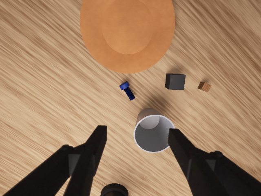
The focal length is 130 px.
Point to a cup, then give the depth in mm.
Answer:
[152,131], 362 mm

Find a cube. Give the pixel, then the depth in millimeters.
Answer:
[175, 81], 309 millimeters

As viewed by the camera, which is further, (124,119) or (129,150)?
(129,150)

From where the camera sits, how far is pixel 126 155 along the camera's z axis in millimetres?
396

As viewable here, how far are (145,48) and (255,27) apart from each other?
0.876 feet

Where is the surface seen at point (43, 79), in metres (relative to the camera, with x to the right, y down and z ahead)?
(-0.222, -0.048, 0.338)

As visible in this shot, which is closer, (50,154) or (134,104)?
(134,104)

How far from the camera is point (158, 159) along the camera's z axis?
402 mm

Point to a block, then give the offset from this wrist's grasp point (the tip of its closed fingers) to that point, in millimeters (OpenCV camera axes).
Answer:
(204, 86), offset (177, -64, 200)

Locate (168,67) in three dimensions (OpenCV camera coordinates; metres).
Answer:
(0.097, -0.076, 0.337)

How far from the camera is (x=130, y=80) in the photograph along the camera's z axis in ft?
1.125

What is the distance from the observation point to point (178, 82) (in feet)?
1.017

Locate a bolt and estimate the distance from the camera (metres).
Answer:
(127, 90), 0.331 metres

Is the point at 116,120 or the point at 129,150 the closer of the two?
the point at 116,120

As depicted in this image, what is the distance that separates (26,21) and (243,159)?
69.9 centimetres

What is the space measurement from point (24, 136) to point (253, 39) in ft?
2.142

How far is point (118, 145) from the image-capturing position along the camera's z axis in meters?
0.388

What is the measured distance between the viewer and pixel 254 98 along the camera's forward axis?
0.360 meters

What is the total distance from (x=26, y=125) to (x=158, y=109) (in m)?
0.368

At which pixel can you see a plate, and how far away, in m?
(127, 32), 0.311 m

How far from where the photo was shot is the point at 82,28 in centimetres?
29.4

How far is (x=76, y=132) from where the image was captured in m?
0.376
